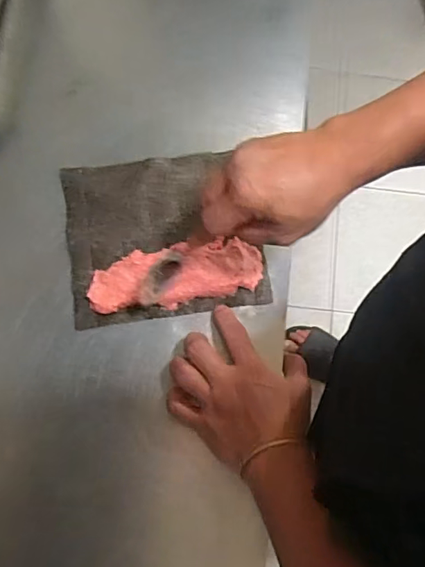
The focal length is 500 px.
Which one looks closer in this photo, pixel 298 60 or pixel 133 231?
pixel 133 231

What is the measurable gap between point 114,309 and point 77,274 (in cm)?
5.6

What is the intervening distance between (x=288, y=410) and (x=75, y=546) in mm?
226

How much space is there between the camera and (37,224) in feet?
1.85

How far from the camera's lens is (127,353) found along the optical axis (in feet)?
1.69

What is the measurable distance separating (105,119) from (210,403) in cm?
34.5

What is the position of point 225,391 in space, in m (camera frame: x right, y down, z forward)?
(0.015, 0.102, 0.445)

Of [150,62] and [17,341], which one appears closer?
[17,341]

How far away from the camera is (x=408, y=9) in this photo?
1626mm

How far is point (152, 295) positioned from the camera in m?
0.48

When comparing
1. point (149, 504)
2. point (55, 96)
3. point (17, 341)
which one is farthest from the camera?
point (55, 96)

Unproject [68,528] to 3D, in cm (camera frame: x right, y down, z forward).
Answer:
(-12.5, 22.4, 44.6)

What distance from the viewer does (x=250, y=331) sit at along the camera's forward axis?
0.51 metres

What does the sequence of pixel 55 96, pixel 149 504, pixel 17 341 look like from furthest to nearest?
pixel 55 96, pixel 17 341, pixel 149 504

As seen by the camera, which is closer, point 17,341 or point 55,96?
point 17,341

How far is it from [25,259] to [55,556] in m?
0.29

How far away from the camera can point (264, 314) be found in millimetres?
517

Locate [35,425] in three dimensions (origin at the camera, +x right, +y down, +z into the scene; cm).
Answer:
(-16.3, 14.0, 49.0)

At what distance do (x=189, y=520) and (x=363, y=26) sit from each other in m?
1.66

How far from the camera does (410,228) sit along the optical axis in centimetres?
131.4

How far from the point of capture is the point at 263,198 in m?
0.39

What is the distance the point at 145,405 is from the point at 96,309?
109 mm

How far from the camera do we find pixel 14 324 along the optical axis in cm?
52.9
